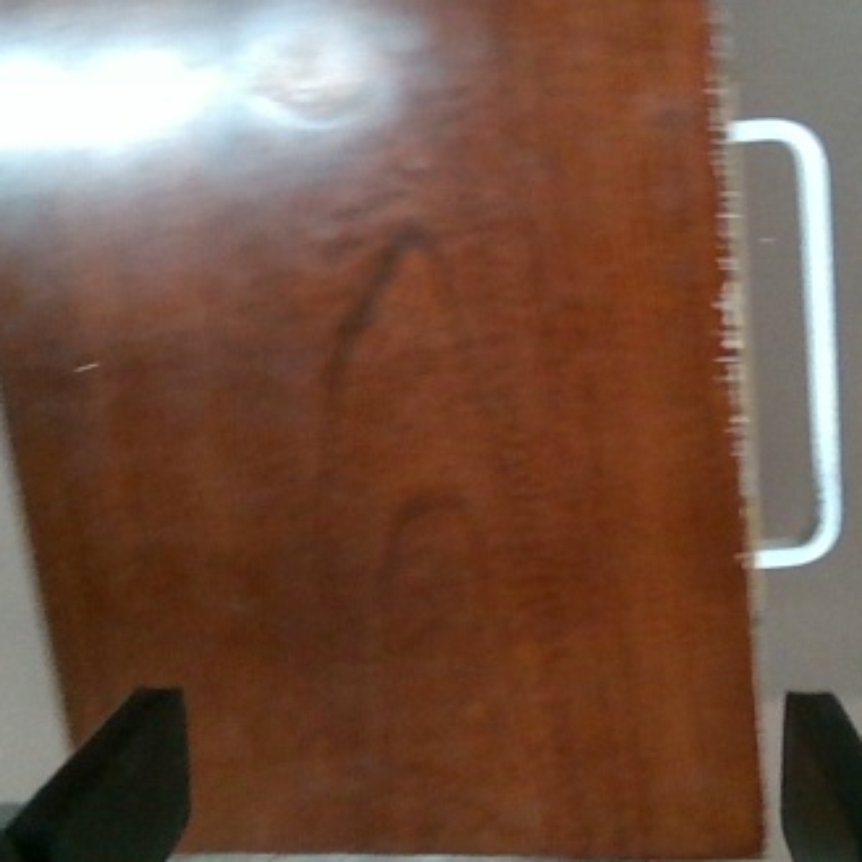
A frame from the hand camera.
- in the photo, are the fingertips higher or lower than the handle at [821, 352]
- In the photo, the fingertips appear lower than the handle at [821, 352].
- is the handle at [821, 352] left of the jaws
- no
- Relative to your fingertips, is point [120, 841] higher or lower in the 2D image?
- In the 2D image, point [120, 841] appears lower than the fingertips.
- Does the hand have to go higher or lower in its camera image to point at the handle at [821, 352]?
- Up, in the image.
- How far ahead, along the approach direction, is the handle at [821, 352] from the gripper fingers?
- 366 mm or so.
